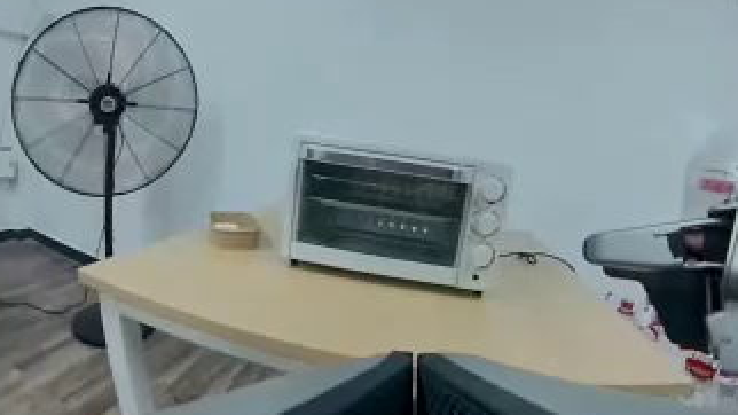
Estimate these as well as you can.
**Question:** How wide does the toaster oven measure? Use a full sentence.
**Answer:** Width-wise, the toaster oven comes in at 9.4 inches.

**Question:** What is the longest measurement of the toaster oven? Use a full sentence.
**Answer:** End to end, the toaster oven spans about 16.2 inches.

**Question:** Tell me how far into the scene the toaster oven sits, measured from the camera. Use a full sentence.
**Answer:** From the lens, the toaster oven is about 26.8 inches away.

